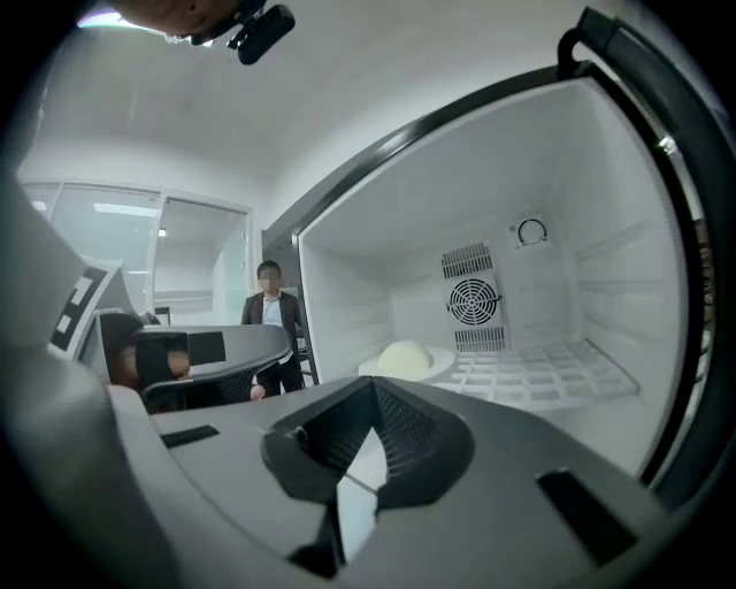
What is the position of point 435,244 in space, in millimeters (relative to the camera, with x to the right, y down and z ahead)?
(117, -92, 319)

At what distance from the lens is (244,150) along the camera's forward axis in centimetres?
150.6

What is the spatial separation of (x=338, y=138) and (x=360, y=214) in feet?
4.987

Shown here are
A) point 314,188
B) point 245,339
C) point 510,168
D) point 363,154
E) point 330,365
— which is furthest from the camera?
point 314,188

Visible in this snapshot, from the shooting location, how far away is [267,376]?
1099 millimetres

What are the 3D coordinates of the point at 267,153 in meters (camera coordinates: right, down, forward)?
(-1.432, -1.856, 1.741)

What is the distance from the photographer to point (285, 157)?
1639 mm

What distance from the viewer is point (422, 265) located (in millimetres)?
341

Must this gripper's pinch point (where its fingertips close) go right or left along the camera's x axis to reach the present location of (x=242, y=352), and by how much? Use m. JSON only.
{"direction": "left", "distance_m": 0.077}

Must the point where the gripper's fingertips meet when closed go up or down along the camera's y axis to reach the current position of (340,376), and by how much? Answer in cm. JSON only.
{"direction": "down", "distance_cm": 8.2}

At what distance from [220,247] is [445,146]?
7.111 ft

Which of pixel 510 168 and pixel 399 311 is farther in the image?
pixel 399 311

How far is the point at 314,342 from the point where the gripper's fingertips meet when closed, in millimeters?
159

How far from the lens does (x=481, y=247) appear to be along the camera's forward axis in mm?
267

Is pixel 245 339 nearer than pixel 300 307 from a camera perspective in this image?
Yes

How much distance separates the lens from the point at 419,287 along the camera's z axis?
0.349 m

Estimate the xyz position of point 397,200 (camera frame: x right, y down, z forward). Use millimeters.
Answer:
(26, -106, 187)

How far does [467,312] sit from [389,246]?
0.189 m

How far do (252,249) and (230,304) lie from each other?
0.603 metres

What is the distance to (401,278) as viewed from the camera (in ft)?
1.220

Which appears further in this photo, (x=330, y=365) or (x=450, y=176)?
(x=330, y=365)

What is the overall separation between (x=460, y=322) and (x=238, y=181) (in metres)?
2.438

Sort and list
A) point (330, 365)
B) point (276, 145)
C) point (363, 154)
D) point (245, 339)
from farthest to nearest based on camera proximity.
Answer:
1. point (276, 145)
2. point (363, 154)
3. point (330, 365)
4. point (245, 339)

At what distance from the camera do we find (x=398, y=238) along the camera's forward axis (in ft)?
0.993

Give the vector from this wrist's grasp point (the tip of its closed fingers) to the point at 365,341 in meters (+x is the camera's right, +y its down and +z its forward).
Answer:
(-0.010, 0.037, 0.206)

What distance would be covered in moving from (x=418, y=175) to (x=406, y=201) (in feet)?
0.144

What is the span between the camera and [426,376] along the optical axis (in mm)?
211
